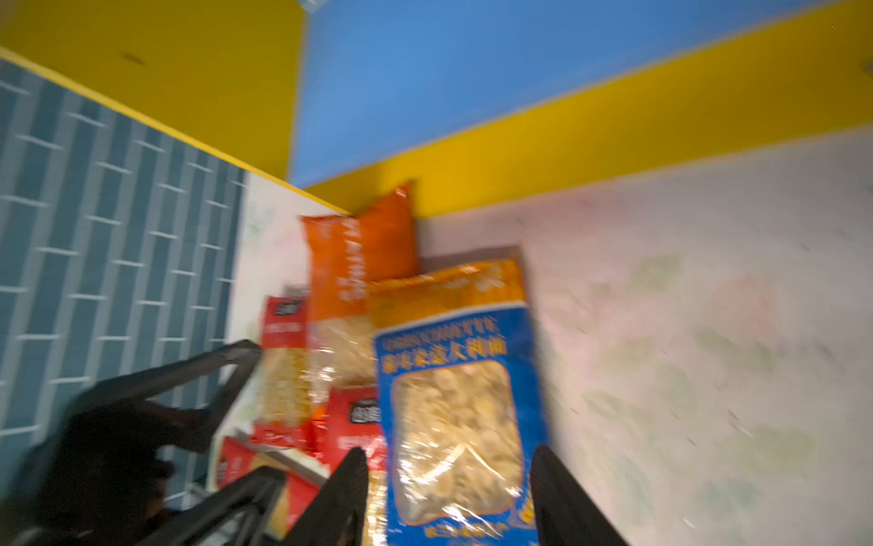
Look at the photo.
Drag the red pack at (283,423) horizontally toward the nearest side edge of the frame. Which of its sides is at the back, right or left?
Right

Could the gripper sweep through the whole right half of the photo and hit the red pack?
No

